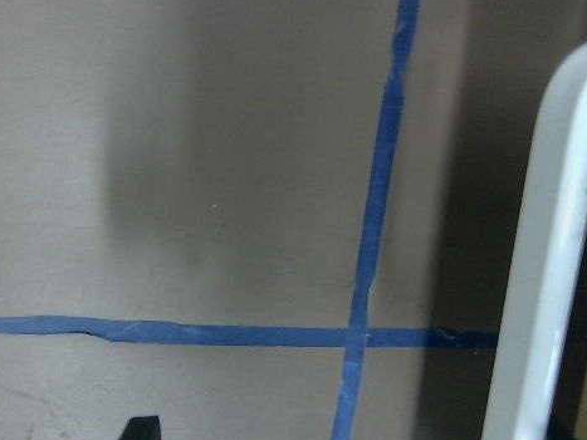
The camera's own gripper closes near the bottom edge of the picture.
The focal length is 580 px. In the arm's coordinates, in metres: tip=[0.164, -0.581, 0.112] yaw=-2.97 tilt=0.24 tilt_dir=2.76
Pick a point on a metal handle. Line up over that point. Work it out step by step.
Metal handle: pixel (543, 292)
Spot straight below the gripper: (263, 283)
Error right in the picture: about 0.053 m
Error up in the picture: about 0.038 m
Picture right, in the arm's axes = (cos(yaw), sin(yaw)) = (cos(-2.97), sin(-2.97)) = (-0.985, -0.171)
Picture up, in the arm's axes = (-sin(yaw), cos(yaw)) = (0.171, -0.985)
Move = error right * picture right + error up * picture up = 0.053 * (-0.985, -0.171) + 0.038 * (0.171, -0.985) = (-0.046, -0.046) m
Target = tip + move = (0.164, -0.581) + (-0.046, -0.046) = (0.118, -0.627) m
Length of the move = sqrt((-0.046)^2 + (-0.046)^2) = 0.065 m
Lined up already (within 0.02 m)? 0.065 >= 0.02, so no
